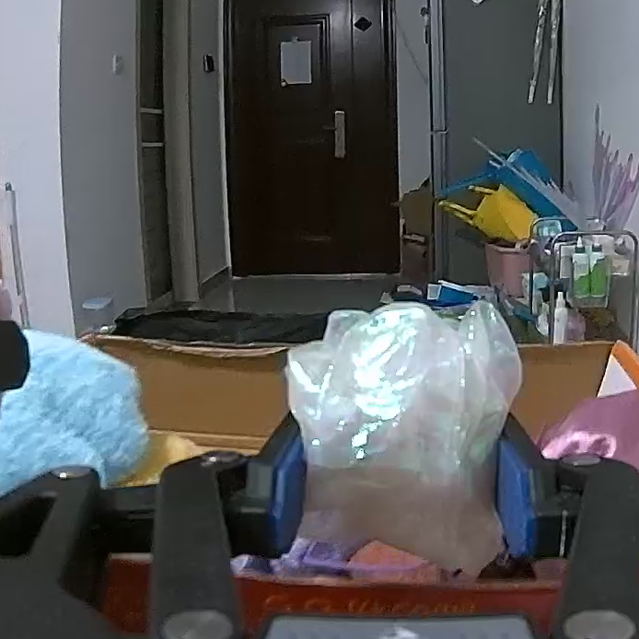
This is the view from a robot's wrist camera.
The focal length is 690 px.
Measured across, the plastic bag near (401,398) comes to 3 centimeters.
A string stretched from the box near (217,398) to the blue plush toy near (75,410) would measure 16 centimeters.
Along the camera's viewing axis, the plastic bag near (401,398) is 12 centimeters out.
